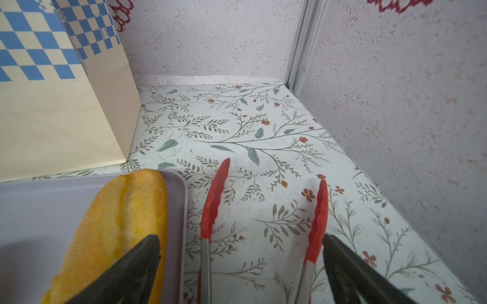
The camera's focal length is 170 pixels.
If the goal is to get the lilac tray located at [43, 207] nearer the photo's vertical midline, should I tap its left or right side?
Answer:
Left
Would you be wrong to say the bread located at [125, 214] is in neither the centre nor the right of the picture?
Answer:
No
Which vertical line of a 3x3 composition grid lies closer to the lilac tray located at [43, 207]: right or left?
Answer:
Left
